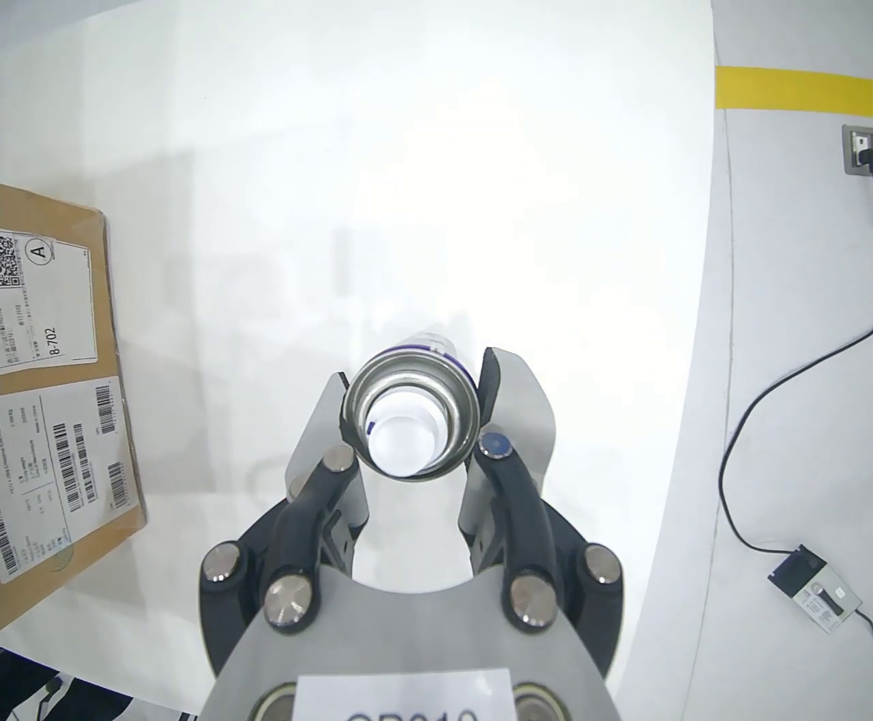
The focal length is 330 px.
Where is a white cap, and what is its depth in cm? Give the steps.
Pixel: (407, 427)
Edge pixels: (388, 390), (422, 470)
Size in pixels = sqrt((422 - 388)^2 + (470 - 390)^2) = 87 px
Physical size ≈ 2.2 cm
Depth = focal length * physical size / size in pixels = 330 * 2.2 / 87 = 8.3 cm
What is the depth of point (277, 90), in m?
0.189
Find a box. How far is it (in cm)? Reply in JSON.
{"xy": [71, 499], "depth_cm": 19.9}
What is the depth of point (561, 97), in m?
0.179
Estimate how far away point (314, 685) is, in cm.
4.8
